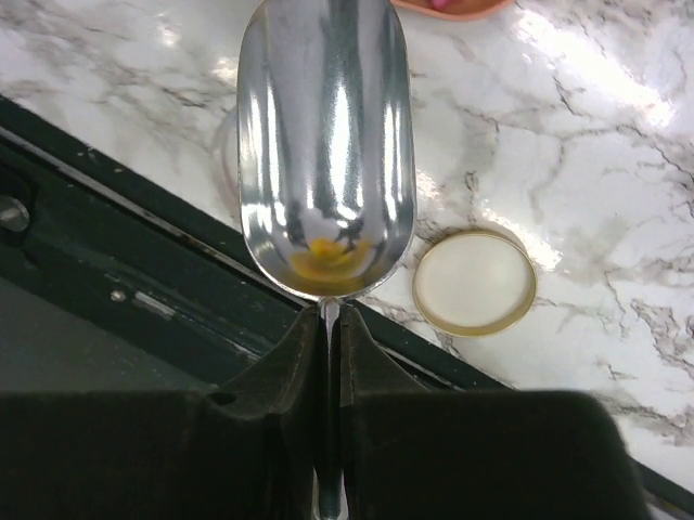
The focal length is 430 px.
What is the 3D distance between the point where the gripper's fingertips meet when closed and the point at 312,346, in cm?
4.4

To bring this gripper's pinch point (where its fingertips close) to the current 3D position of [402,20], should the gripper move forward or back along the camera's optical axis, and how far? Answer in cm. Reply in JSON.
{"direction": "forward", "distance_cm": 8.9}

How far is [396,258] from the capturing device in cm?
14.1

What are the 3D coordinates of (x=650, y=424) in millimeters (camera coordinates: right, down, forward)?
(248, 134, 348)

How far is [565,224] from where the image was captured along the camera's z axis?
0.280 m

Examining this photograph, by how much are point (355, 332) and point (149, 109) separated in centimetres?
24.9

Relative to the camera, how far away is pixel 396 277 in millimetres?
318

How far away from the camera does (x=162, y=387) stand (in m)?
0.411

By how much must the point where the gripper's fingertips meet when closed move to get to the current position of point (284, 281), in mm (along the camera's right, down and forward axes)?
(-15, -14, -12)

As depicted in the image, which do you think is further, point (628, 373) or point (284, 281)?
point (628, 373)

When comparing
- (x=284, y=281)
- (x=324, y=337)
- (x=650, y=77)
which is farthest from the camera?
(x=650, y=77)

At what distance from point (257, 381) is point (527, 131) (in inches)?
9.32

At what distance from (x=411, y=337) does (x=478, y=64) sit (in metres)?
0.204

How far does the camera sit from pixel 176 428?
32mm

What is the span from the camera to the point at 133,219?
1.084ft

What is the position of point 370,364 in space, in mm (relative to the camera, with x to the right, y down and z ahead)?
(4, 22, 93)

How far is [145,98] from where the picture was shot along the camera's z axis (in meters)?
0.281

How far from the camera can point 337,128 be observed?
0.129 metres

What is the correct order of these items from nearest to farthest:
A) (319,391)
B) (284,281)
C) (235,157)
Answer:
(319,391) < (284,281) < (235,157)

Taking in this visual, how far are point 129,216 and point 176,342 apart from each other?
0.120 metres

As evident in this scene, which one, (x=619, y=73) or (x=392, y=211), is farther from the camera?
(x=619, y=73)

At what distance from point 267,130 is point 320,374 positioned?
0.073 metres

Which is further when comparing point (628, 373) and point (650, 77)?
point (628, 373)

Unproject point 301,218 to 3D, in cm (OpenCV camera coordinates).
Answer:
(-1.5, -1.4, 13.3)

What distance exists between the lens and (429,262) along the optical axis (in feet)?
1.004

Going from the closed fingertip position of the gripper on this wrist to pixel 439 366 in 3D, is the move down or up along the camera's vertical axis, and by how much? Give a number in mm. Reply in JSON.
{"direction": "down", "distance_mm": 67}

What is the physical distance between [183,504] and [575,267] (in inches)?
12.31
